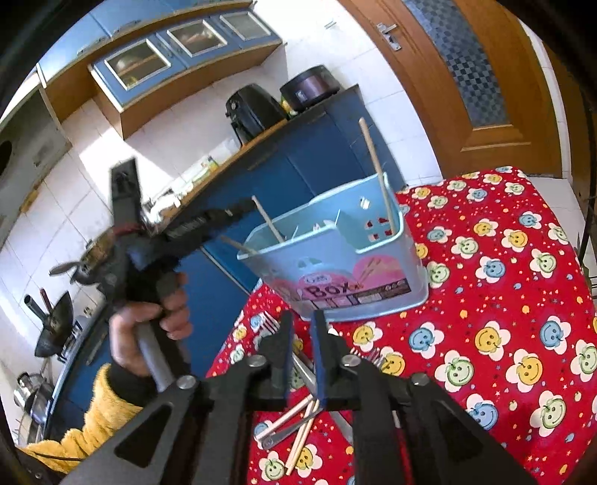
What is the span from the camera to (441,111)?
2.865 feet

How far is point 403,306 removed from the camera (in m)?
0.246

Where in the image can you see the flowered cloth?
(504, 299)

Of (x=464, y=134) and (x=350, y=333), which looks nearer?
(x=350, y=333)

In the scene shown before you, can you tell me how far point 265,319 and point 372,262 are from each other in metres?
0.253

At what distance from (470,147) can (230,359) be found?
1.474m

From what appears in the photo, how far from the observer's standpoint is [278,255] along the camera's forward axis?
9.35 inches

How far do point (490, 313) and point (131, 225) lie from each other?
34.6 cm

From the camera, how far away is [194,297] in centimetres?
66.3

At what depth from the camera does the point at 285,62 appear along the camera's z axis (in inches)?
45.03

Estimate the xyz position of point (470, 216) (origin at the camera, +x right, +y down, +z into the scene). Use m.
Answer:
(0.255, -0.064, 0.266)

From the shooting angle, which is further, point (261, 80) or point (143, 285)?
point (261, 80)

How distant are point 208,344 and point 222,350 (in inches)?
13.34

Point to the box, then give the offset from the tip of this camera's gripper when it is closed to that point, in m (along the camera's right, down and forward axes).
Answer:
(336, 269), offset (0.036, -0.027, 0.095)

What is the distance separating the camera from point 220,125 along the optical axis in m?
1.141

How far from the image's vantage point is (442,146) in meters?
1.035

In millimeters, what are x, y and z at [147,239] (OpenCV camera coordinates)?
(-119, -16, 151)

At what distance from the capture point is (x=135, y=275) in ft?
0.518

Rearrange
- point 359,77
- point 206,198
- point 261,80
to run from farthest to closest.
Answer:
point 261,80 → point 359,77 → point 206,198
